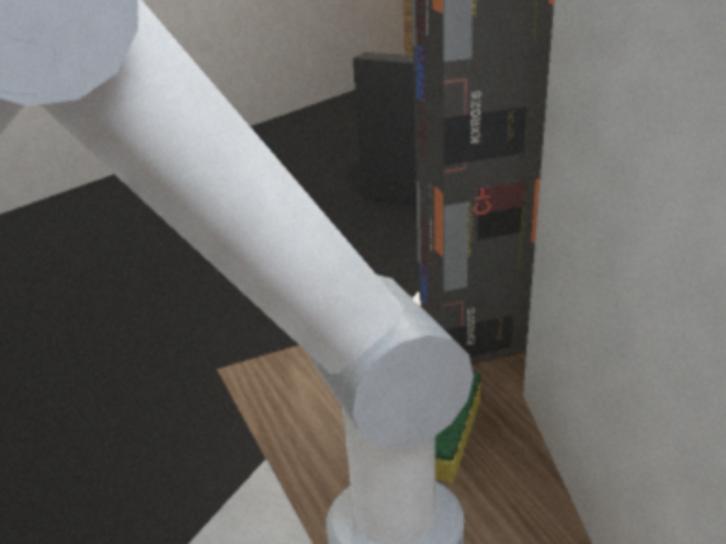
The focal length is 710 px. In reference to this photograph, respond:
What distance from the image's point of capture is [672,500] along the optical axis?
11.94 inches

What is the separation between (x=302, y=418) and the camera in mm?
544

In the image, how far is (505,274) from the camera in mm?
562

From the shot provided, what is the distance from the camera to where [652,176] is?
1.023 ft

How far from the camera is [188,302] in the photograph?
7.028ft

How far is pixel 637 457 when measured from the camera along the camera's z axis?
339mm

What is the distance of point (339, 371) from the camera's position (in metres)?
0.325

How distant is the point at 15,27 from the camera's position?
8.40 inches

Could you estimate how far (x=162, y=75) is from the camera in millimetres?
245
